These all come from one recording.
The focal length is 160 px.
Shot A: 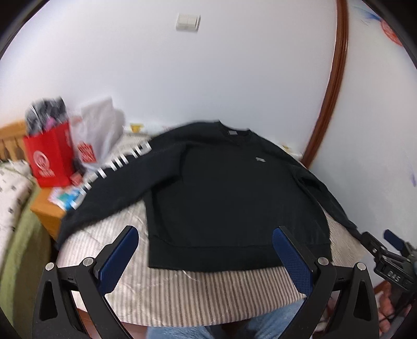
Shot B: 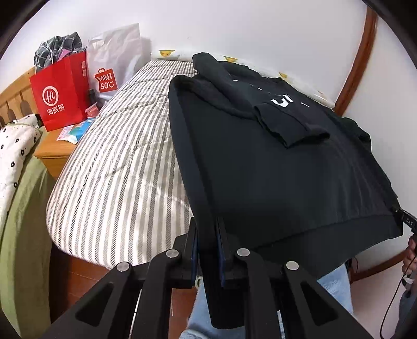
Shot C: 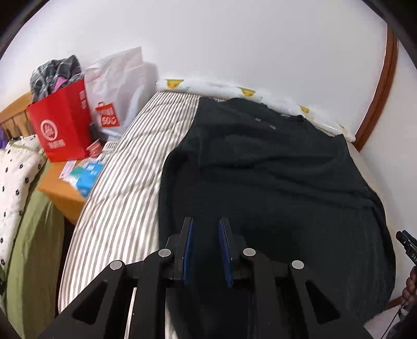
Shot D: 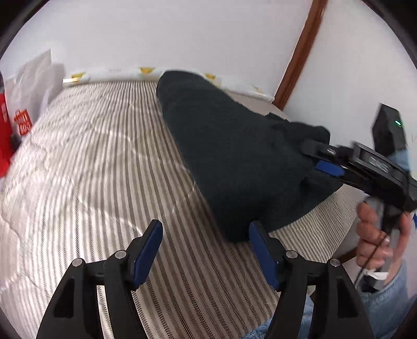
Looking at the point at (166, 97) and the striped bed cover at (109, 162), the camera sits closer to the striped bed cover at (109, 162).
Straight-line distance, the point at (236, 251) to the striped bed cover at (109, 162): 7.6 inches.
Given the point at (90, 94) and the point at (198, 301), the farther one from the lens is the point at (90, 94).
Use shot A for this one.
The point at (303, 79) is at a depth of 22.2 inches.
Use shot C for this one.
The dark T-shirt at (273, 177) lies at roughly 10.0 inches from the camera.
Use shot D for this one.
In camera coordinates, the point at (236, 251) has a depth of 6.1 inches.
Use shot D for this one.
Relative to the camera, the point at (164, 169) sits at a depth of 8.0 inches.
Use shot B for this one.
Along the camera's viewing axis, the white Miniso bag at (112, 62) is 13.9 inches out.
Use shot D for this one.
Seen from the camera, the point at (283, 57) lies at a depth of 22.2 inches.
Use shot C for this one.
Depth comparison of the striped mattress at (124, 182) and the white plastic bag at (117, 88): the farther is the white plastic bag.
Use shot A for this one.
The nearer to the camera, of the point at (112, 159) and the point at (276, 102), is the point at (112, 159).
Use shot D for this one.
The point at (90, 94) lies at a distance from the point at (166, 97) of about 10.6 inches.
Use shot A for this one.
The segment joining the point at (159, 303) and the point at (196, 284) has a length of 2.6 inches.
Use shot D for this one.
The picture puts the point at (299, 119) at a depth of 27.5 inches.
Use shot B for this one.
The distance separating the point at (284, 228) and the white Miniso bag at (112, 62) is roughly 24.7 inches.
